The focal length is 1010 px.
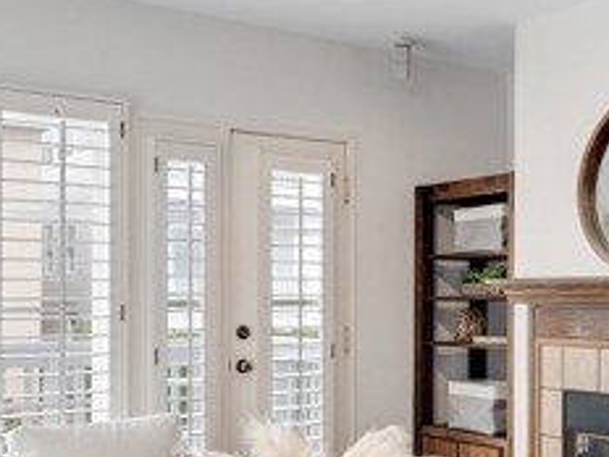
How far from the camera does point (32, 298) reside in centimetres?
424

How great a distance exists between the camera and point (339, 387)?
16.4 feet

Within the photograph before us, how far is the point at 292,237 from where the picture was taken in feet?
16.1

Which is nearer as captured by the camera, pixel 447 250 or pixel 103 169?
pixel 103 169

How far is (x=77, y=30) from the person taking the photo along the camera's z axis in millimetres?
4459

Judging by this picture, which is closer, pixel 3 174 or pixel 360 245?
pixel 3 174

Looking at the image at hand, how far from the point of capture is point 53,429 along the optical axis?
12.6 feet

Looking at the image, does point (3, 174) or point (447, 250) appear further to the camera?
point (447, 250)

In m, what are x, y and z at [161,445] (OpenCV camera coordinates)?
(-0.54, 0.83, 3.93)

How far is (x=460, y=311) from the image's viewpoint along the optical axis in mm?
5238

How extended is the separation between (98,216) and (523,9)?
201 cm

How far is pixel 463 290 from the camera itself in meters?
5.17

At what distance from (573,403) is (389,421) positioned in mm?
1261

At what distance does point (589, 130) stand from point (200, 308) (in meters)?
1.88

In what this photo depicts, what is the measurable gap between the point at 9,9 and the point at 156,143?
0.75 metres

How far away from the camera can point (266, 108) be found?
487 centimetres

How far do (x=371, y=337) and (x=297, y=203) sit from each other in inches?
30.3

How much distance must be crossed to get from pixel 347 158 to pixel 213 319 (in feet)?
3.53

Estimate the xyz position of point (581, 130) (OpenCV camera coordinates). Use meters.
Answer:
(1.18, -0.42, 4.21)

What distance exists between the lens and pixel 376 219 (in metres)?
5.17

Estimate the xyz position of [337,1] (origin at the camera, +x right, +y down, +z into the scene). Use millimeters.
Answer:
(157, -954, 4433)
